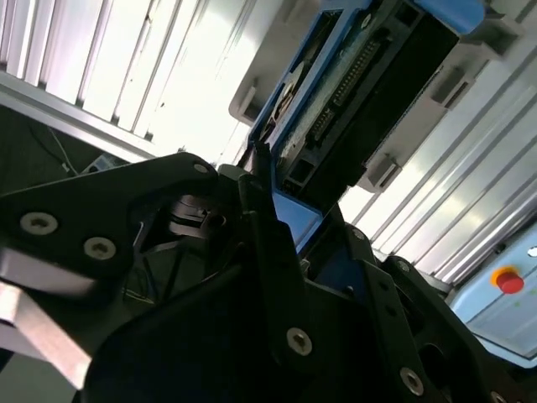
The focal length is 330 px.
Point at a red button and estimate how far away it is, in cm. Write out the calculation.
Position in the image: (509, 281)
Edge pixels: (510, 272), (510, 293)
Apparent size = 293 - 272 = 21 px
Real size: about 2.8 cm
Depth = focal length * real size / apparent size = 330 * 2.8 / 21 = 44.0 cm
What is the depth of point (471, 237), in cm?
45.8
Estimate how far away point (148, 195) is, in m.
0.086
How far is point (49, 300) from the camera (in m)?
0.061
